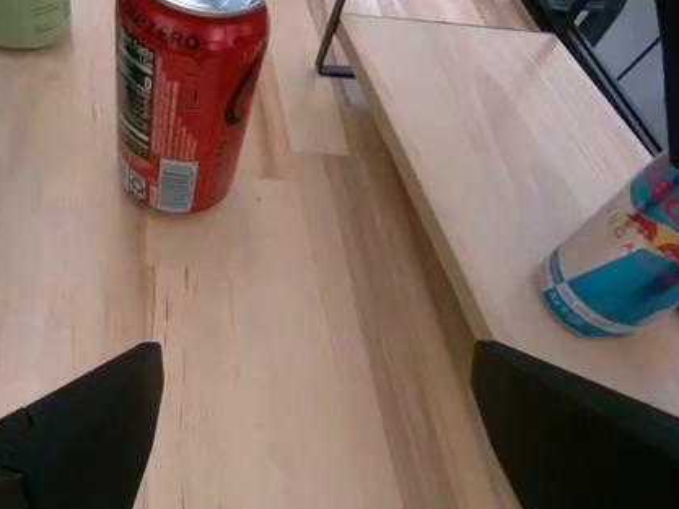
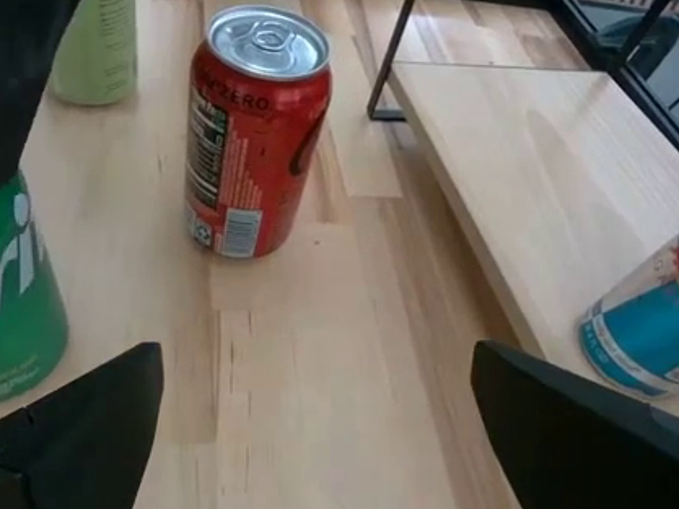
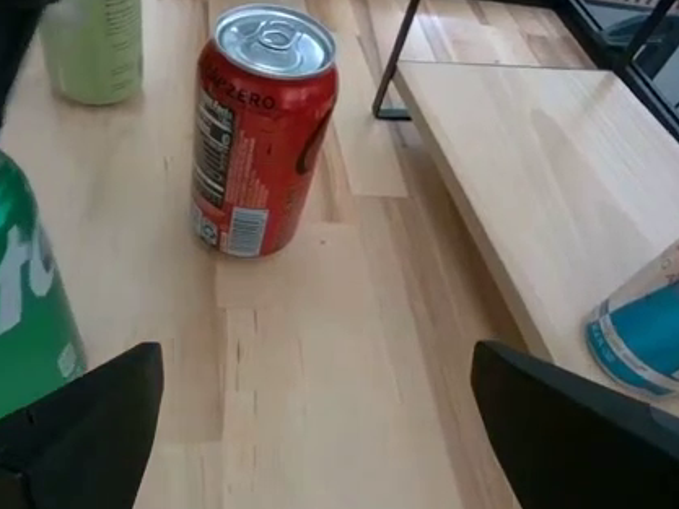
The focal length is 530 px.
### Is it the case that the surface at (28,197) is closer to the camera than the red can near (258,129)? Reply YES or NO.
YES

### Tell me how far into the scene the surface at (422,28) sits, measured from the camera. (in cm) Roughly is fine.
53 cm

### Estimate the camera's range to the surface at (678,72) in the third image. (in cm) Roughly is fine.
247 cm

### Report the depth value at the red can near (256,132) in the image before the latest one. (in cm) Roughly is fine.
23 cm

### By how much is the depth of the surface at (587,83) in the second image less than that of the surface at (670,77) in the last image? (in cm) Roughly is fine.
198 cm

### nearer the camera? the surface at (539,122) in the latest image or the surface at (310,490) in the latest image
the surface at (310,490) in the latest image

